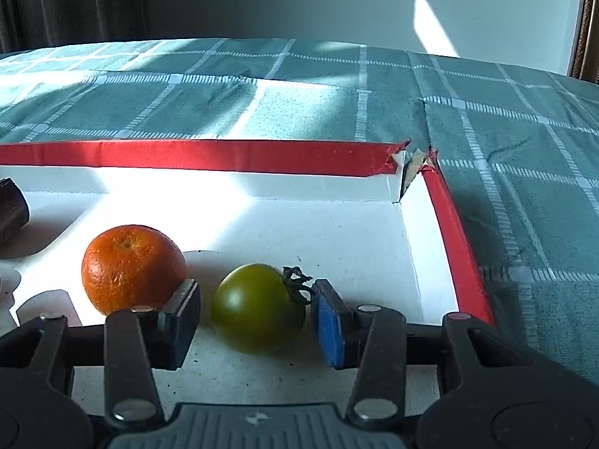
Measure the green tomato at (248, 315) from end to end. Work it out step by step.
Real size: about 2.7 cm
Endpoints: (221, 335), (287, 288)
Size in pixels = sqrt((287 - 221)^2 + (335 - 288)^2) = 81 px
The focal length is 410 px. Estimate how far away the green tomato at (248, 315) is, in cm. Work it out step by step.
Distance from the camera = focal length * real size / size in pixels = 410 * 2.7 / 81 = 13.7 cm
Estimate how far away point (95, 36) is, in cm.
110.7
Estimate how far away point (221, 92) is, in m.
0.363
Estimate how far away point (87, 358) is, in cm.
8.2
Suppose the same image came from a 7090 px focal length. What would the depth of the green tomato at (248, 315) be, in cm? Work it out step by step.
Distance from the camera = focal length * real size / size in pixels = 7090 * 2.7 / 81 = 236.3 cm
